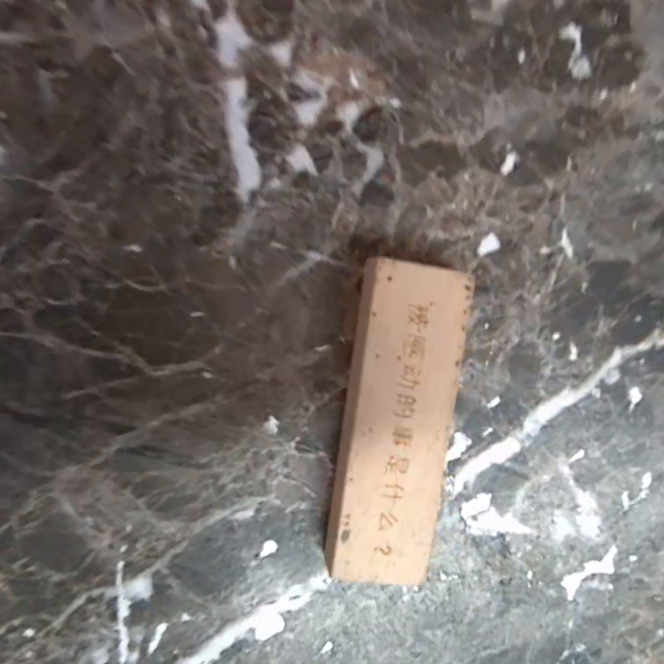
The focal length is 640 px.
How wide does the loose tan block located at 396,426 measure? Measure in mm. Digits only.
28
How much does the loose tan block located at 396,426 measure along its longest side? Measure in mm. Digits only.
76
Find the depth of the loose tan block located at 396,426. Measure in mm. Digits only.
156
